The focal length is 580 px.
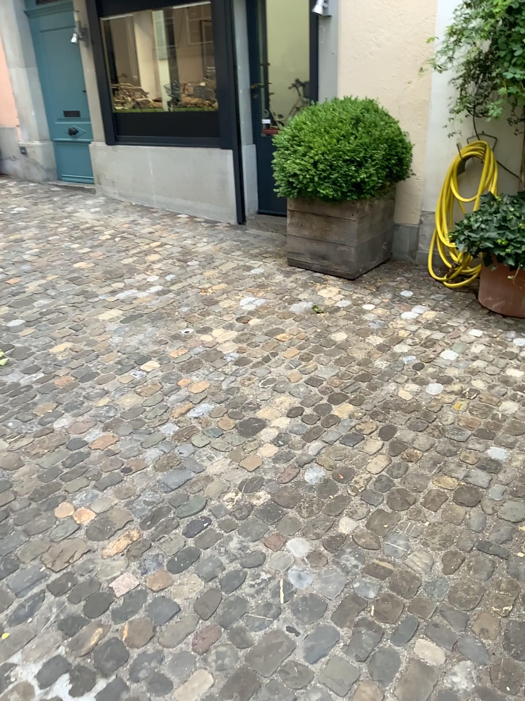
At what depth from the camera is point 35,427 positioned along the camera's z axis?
8.43 ft

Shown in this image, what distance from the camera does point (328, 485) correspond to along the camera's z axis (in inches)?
86.9

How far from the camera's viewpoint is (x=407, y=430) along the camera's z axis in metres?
2.52

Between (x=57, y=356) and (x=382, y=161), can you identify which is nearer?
(x=57, y=356)

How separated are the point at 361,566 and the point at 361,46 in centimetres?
371

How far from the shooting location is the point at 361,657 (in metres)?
1.56

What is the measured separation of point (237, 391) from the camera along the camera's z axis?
2.81 metres

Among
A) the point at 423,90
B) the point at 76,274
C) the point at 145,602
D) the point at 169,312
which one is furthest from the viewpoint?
the point at 76,274

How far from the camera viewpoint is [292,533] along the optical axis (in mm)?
1979

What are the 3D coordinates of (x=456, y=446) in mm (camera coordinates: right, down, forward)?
(804, 426, 2395)

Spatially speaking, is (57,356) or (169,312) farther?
(169,312)

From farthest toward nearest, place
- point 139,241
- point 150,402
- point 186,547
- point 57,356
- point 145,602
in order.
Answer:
point 139,241 → point 57,356 → point 150,402 → point 186,547 → point 145,602

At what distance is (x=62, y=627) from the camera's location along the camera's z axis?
1669mm

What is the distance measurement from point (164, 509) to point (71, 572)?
0.38m

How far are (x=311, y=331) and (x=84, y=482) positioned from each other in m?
1.64

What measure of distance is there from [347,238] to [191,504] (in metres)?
2.43

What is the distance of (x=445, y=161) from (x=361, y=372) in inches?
77.7

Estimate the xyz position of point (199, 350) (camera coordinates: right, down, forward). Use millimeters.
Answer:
(-339, 42, 3197)

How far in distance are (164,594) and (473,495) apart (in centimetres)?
115

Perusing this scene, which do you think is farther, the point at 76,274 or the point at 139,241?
the point at 139,241

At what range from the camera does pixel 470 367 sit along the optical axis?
300 centimetres

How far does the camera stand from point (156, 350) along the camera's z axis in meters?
3.20

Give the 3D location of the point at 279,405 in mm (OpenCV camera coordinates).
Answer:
(82, 290, 2703)
